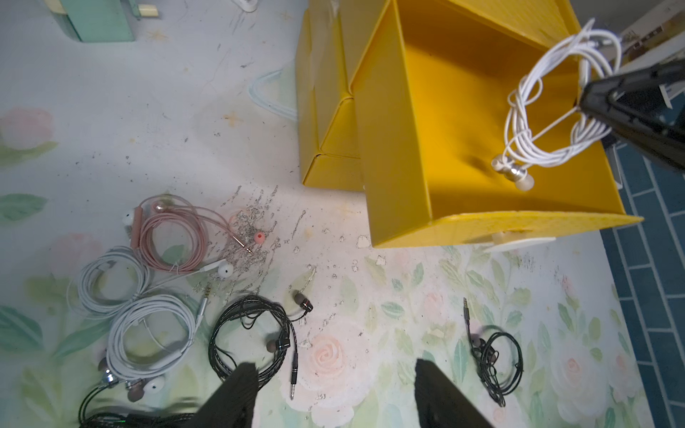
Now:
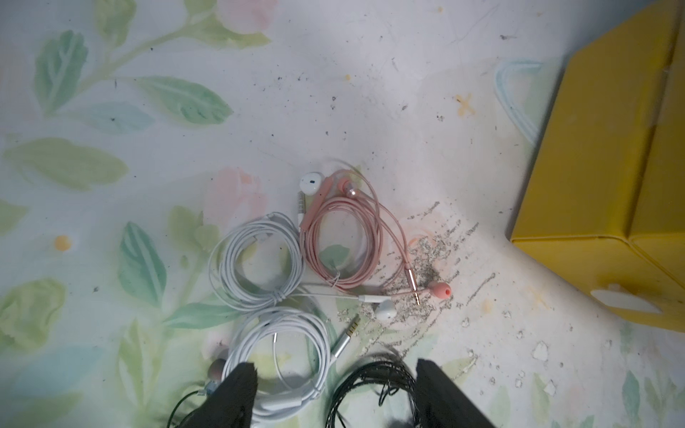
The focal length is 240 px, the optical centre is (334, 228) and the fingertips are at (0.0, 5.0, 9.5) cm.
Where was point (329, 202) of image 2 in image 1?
[146, 222]
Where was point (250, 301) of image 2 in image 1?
[112, 309]
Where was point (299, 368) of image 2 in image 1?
[178, 336]
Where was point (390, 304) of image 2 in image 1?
[226, 263]
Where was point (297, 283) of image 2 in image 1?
[146, 282]
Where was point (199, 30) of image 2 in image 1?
out of view
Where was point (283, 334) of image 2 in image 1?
[152, 319]
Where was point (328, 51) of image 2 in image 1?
[109, 130]
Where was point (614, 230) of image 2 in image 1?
[315, 150]
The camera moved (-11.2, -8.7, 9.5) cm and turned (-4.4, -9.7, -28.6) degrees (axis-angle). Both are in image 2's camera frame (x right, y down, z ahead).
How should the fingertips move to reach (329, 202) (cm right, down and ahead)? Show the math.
In image 1: (146, 222)
Lens distortion: small
With the camera's turn undone = (146, 222) rotated by (4.4, 9.7, 28.6) degrees = (227, 133)
Disparity in x = 227 - 329 = -102 px
Pixels from centre = 227 - 334 = -107 px
Depth = (focal length · move right - pixels from centre · move ahead) / disparity = (240 · (-11.2) - (-107) · 9.5) / (-102) = (-2688 - (-1016.5)) / (-102) = -1671.5 / (-102) = 16.4 cm
Right of the camera = (x - centre x) · depth / focal length = (329 - 334) · 16.4 / 240 = -0.3 cm
Down from the camera = (y - centre y) · depth / focal length = (202 - 228) · 16.4 / 240 = -1.8 cm
From the fingertips = (right, down, depth) - fingertips = (-0.3, -1.8, 16.4) - (0.0, 5.0, 9.5) = (-0.3, -6.8, 6.9) cm
Would the fingertips close on that exact spot? no
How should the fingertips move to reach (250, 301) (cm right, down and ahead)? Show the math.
In image 1: (112, 309)
Lens distortion: small
With the camera's turn undone = (112, 309) rotated by (4.4, 9.7, 28.6) degrees = (172, 190)
Disparity in y = 190 - 301 = -111 px
Pixels from centre = 190 - 228 = -38 px
Depth = (focal length · move down - pixels from centre · move ahead) / disparity = (240 · (-8.7) - (-38) · 9.5) / (-111) = (-2088 - (-361)) / (-111) = -1727 / (-111) = 15.6 cm
Right of the camera ≈ -5.4 cm
Down from the camera ≈ 4.4 cm
From the fingertips = (right, down, depth) - fingertips = (-5.4, 4.4, 15.6) - (0.0, 5.0, 9.5) = (-5.4, -0.6, 6.1) cm
Would the fingertips close on that exact spot? no
